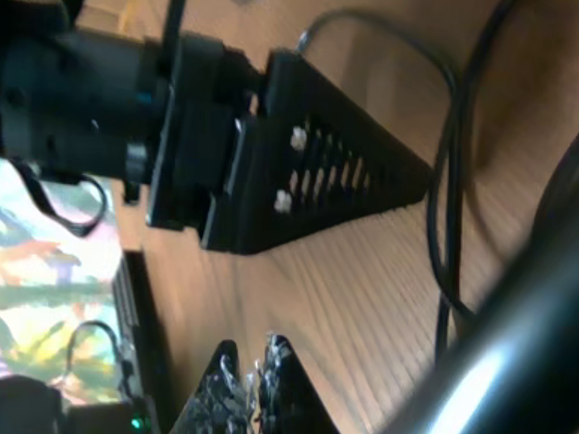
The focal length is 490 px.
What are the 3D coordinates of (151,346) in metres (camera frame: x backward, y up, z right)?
(-0.453, -0.123, -0.131)

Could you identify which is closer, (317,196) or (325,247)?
(317,196)

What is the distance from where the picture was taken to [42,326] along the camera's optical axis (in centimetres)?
111.6

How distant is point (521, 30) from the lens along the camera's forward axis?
0.189m

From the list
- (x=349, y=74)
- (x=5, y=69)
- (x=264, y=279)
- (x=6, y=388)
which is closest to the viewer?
(x=5, y=69)

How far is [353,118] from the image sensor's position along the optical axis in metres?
0.160

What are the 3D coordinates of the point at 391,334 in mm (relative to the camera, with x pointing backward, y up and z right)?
(-227, -53, 46)

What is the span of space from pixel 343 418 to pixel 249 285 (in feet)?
0.387

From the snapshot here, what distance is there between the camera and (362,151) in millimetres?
167

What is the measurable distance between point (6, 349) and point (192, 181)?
47.73 inches

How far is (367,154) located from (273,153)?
0.038 meters

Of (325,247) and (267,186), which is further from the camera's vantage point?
(325,247)

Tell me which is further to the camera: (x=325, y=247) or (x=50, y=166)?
(x=325, y=247)

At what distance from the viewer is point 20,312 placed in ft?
3.458

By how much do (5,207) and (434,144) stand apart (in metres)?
0.876

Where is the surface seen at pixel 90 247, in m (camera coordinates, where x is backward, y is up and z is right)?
(-1.008, -0.066, -0.428)

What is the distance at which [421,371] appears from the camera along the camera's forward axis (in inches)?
8.31

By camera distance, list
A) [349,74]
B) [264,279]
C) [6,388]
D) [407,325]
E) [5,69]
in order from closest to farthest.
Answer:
1. [5,69]
2. [407,325]
3. [349,74]
4. [264,279]
5. [6,388]

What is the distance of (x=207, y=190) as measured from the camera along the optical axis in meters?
0.156

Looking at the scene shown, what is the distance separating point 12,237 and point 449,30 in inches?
36.92

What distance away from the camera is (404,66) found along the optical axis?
23.5 centimetres

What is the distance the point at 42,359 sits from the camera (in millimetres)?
1192

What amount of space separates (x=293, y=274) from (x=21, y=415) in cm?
24.2
